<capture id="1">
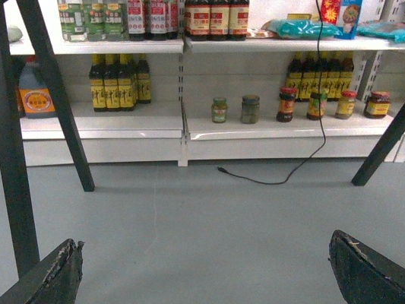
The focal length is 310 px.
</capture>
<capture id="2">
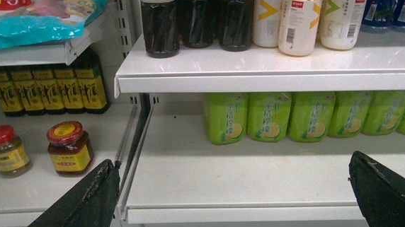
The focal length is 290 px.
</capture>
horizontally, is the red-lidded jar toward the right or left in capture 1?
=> right
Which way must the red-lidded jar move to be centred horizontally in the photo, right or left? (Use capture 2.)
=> right
